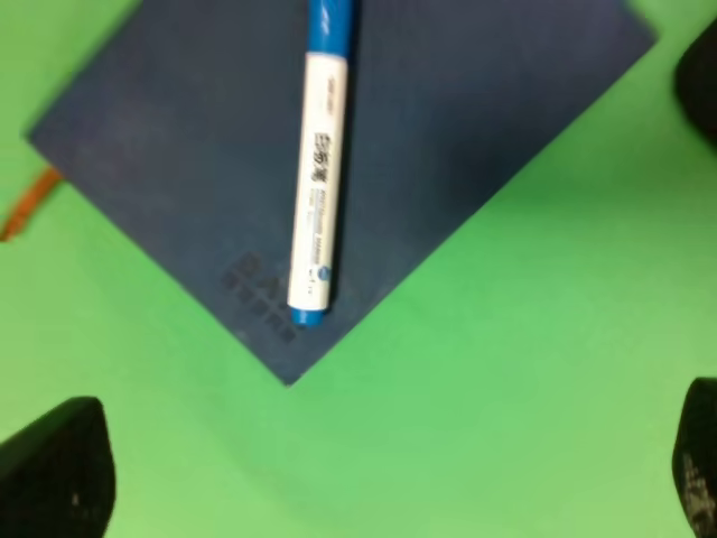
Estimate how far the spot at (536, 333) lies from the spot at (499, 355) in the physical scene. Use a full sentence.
The spot at (536, 333) lies at a distance from the spot at (499, 355) of about 2.0 cm.
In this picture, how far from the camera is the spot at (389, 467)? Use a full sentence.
In camera coordinates, the spot at (389, 467) has a depth of 33.0 cm.
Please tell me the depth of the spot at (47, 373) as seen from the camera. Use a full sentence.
In this image, the depth of the spot at (47, 373) is roughly 32.4 cm.
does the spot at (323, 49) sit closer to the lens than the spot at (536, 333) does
yes
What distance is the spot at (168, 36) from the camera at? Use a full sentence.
The range from the camera to the spot at (168, 36) is 28.4 cm.
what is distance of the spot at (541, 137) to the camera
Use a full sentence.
Looking through the camera, the spot at (541, 137) is about 28.0 cm away.
